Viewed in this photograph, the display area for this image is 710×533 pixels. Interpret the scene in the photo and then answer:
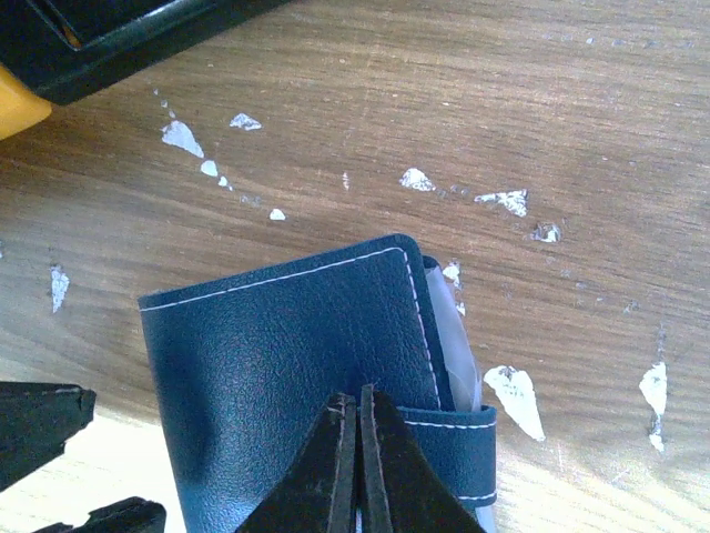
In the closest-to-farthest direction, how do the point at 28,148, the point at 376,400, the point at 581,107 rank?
1. the point at 376,400
2. the point at 581,107
3. the point at 28,148

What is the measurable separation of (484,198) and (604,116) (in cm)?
3.5

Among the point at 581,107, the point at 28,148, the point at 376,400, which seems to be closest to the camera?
the point at 376,400

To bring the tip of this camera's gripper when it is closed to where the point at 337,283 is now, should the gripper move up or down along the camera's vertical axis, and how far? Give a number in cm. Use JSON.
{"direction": "up", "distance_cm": 2.9}

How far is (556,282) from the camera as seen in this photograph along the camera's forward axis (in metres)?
0.111

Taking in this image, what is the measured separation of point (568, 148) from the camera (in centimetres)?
10.8

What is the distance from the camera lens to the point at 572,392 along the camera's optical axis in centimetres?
11.2

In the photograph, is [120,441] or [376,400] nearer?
[376,400]

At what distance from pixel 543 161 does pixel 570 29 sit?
33 mm

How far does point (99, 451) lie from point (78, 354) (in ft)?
0.100

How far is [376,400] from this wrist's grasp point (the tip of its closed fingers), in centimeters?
1.1

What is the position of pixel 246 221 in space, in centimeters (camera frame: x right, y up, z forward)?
(-3.1, 1.3, 12.0)

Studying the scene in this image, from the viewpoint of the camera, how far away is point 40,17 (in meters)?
0.081

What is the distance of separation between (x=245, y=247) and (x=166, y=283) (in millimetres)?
26

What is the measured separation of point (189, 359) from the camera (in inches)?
4.14

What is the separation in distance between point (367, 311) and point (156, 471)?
8.8 cm

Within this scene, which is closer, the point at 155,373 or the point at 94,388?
the point at 155,373

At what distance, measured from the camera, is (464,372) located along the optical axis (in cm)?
10.0

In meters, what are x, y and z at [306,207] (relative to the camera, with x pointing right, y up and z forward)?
(-0.014, 0.017, 0.118)

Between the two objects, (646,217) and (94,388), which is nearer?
(646,217)

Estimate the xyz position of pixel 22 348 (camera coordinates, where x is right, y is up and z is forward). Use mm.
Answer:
(-103, -25, 133)

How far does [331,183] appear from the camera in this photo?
0.117 metres

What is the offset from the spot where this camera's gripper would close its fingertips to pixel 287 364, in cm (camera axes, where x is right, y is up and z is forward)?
(-1.6, 1.1, 0.5)

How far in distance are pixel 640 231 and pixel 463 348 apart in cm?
5.4

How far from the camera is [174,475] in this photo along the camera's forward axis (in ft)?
0.362

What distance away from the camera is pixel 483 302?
114 mm

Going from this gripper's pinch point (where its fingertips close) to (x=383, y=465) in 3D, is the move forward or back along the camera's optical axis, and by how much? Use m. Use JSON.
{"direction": "back", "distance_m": 0.033}
